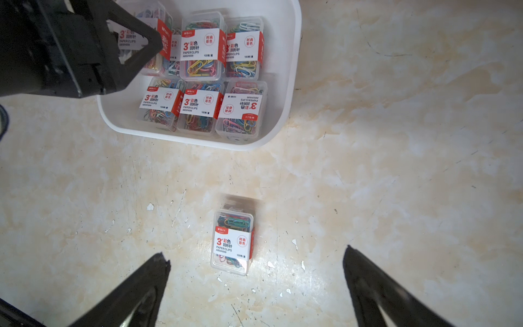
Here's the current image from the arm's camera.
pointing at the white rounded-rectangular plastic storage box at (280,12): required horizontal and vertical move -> 0.025 metres right and 0.133 metres up
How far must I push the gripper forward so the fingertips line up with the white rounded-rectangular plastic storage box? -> around 0.190 metres
